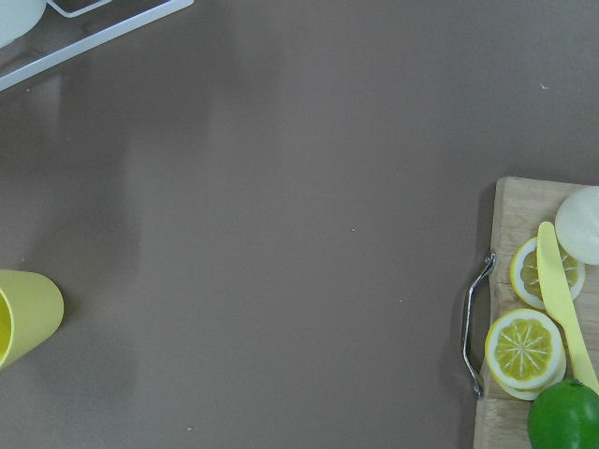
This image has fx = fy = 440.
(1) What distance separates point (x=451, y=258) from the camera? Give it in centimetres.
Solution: 35.6
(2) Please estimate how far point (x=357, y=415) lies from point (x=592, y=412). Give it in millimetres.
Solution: 165
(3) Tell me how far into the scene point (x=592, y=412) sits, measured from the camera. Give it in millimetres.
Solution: 294
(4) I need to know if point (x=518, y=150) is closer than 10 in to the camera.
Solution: Nope.
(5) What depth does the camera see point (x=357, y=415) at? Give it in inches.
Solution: 13.8
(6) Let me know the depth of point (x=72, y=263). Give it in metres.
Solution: 0.349
